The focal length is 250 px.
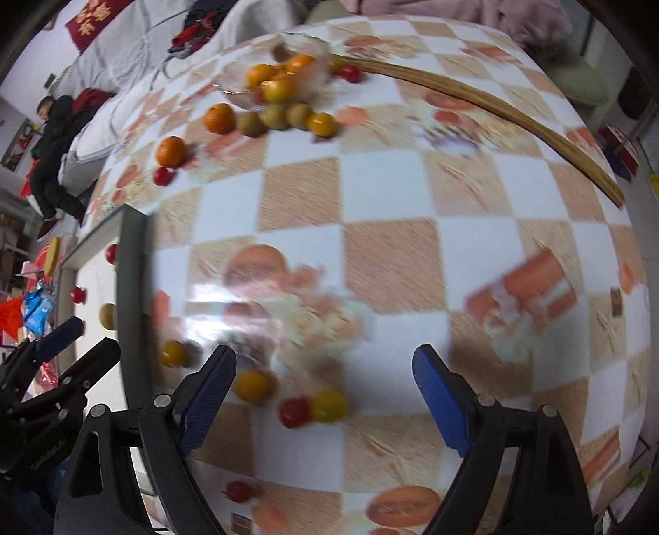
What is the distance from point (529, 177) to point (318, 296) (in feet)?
0.666

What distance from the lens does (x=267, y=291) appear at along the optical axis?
6.83 inches

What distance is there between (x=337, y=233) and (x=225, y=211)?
0.102 metres

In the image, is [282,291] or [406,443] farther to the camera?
[282,291]

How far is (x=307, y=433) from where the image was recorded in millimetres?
145

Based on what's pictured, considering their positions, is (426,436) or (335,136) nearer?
(426,436)

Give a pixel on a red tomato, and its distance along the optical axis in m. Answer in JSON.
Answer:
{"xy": [293, 411], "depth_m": 0.135}

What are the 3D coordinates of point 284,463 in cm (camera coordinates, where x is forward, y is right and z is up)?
(14.3, -2.7, -12.8)

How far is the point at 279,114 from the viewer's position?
19.2 cm

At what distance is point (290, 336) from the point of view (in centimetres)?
16.3

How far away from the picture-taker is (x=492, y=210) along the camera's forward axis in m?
0.150

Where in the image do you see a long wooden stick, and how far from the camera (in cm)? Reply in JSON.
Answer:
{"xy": [477, 99], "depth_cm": 16.3}

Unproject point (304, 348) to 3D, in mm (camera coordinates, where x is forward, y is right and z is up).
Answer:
(159, -12, -44)

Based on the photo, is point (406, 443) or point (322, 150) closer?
point (406, 443)

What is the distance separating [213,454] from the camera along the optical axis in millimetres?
154

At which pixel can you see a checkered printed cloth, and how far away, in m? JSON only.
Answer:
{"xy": [391, 197], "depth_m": 0.169}

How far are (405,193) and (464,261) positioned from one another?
64mm

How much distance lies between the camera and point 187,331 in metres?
0.182

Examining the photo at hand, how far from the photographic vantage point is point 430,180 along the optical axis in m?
0.165

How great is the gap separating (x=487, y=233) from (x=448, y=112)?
0.420 ft
